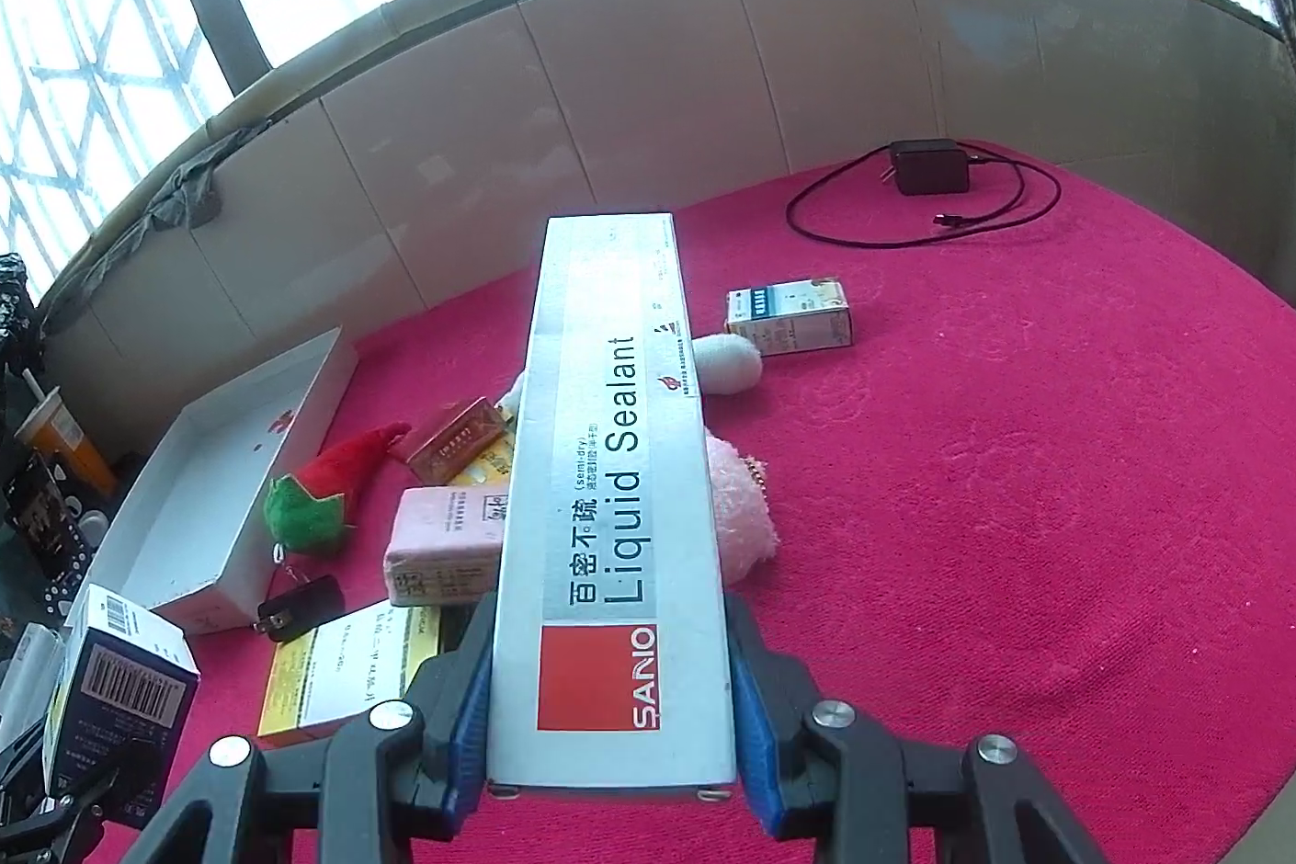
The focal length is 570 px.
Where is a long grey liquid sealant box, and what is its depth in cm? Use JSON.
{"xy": [610, 482], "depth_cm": 12.1}
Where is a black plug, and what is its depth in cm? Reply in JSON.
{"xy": [301, 610], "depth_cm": 23.8}
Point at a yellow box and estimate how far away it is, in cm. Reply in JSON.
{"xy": [344, 673], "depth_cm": 20.3}
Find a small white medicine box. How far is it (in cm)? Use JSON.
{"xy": [788, 315], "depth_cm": 28.8}
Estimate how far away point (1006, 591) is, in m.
0.166
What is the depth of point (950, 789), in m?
0.061
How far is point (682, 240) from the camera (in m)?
0.461
